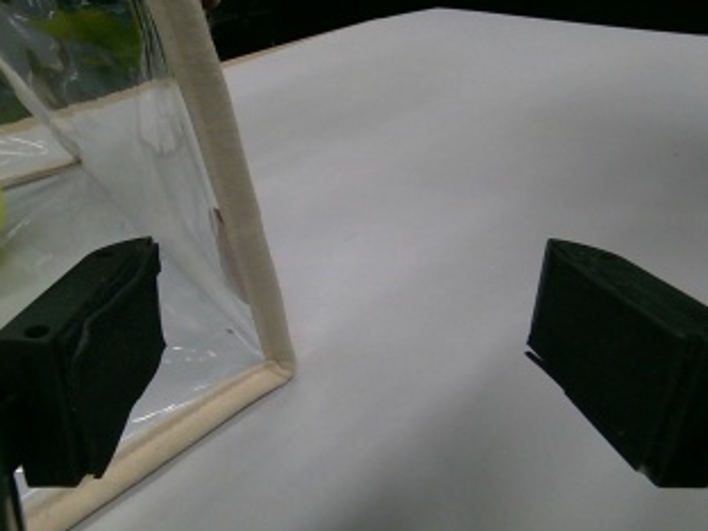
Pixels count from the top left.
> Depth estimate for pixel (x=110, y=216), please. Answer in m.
Somewhere near 0.263 m.
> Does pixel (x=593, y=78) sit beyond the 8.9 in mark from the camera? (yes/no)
Yes
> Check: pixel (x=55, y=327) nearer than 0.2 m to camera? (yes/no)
Yes
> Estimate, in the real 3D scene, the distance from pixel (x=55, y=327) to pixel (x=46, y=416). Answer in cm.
Around 1.3 cm.
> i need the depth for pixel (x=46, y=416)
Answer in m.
Its depth is about 0.066 m.
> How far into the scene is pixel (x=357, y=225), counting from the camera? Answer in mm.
Somewhere near 251 mm.
